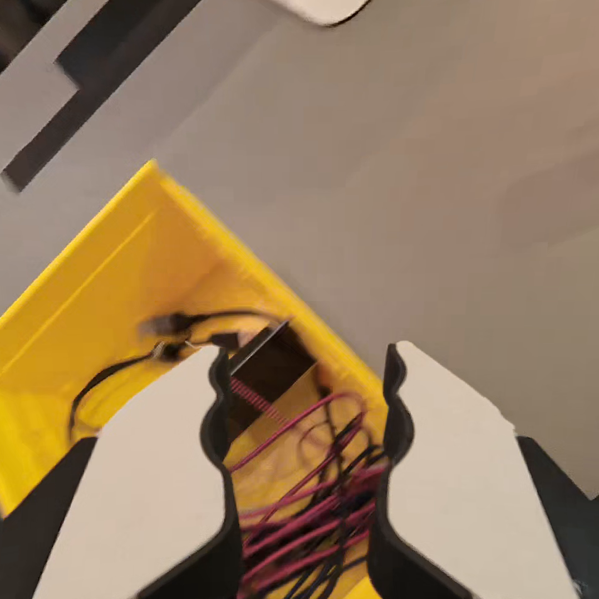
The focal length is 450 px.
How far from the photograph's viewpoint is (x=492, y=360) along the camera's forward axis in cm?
29.3

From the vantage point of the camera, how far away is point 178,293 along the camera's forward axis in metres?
0.39

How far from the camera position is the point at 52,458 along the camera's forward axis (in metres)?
0.31

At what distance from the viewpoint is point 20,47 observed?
79.27 inches

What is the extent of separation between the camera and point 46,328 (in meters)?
0.33

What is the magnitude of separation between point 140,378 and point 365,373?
0.24m

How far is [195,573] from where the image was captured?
0.06 m

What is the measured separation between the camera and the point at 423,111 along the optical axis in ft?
1.28

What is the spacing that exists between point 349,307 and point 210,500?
0.28 m

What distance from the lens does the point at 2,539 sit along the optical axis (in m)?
0.07

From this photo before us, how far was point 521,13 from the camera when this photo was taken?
0.40 meters

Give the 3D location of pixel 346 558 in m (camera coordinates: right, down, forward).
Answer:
(0.030, 0.172, 0.266)

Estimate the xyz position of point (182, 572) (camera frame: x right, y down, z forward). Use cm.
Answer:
(-1.7, 4.0, 5.9)

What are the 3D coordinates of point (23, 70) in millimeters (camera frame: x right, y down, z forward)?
(-335, -261, 614)
